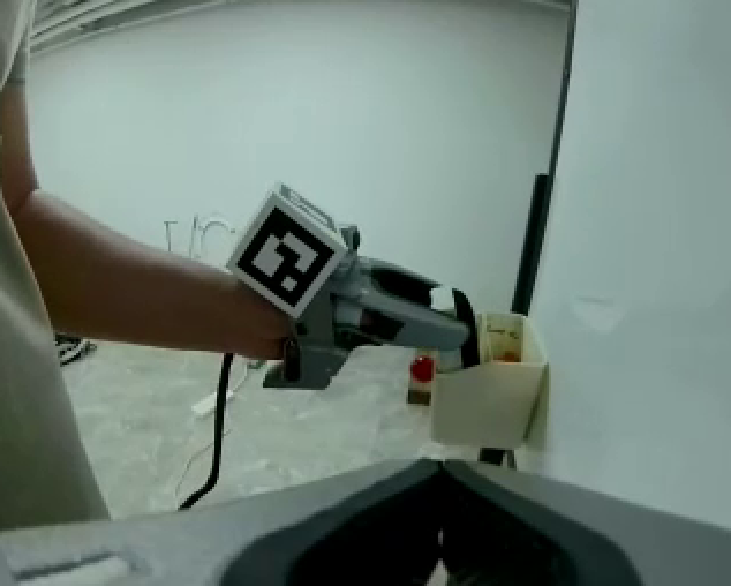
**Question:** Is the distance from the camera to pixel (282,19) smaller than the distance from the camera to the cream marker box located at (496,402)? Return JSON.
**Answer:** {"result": false}

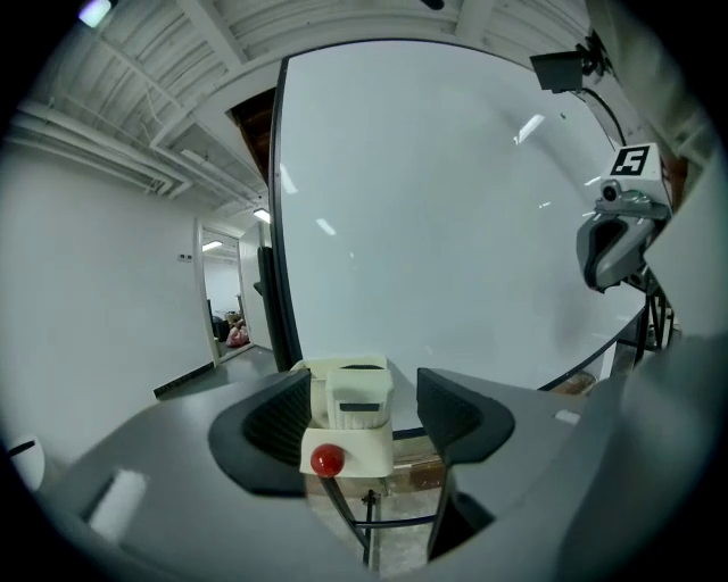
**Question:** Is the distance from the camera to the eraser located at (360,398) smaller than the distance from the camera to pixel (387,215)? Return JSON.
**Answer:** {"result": true}

